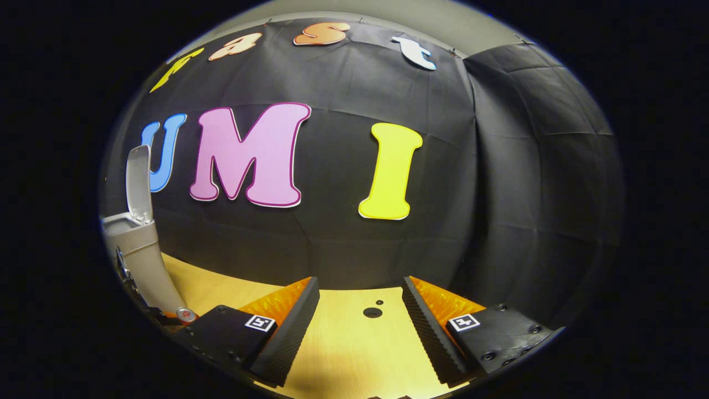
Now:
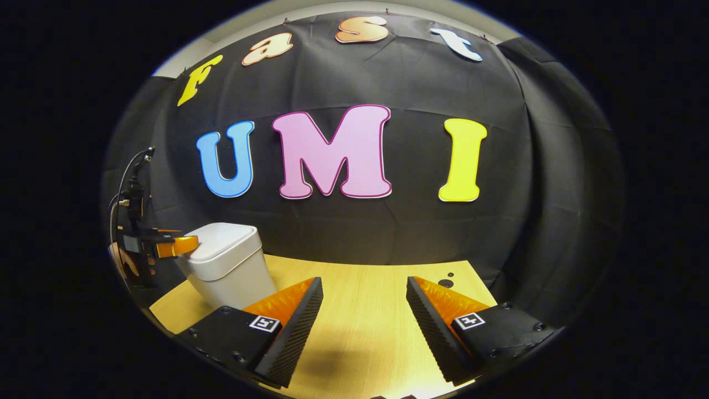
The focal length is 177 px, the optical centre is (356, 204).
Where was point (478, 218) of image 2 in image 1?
[410, 240]
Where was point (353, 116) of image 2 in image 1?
[271, 114]
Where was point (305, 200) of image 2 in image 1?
[212, 203]
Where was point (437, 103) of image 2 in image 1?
[369, 106]
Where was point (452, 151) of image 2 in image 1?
[378, 159]
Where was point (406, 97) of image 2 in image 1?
[335, 98]
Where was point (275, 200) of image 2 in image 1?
[186, 201]
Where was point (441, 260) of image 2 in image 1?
[367, 286]
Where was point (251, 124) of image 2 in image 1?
[184, 117]
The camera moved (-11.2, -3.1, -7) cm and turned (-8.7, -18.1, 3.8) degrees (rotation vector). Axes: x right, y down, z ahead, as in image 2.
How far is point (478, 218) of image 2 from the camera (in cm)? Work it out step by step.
Match in image 1: (410, 240)
Lens distortion: too large to triangulate
Depth by eye: about 56.7 cm
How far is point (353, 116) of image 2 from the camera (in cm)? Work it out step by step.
Match in image 1: (271, 114)
Lens distortion: too large to triangulate
Depth by eye: about 46.2 cm
